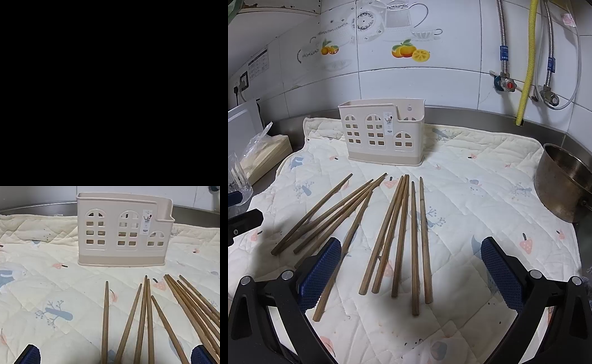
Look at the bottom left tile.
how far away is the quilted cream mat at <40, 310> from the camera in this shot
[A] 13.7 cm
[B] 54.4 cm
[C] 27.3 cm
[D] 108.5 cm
C
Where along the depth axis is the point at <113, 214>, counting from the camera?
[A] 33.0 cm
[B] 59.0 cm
A
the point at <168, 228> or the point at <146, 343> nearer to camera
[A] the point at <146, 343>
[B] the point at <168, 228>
A
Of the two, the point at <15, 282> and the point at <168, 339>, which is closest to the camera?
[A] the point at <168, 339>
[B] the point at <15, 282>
A
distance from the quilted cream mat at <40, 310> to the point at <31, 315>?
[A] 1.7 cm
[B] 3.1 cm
A
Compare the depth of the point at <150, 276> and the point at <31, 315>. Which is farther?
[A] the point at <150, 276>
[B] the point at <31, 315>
A
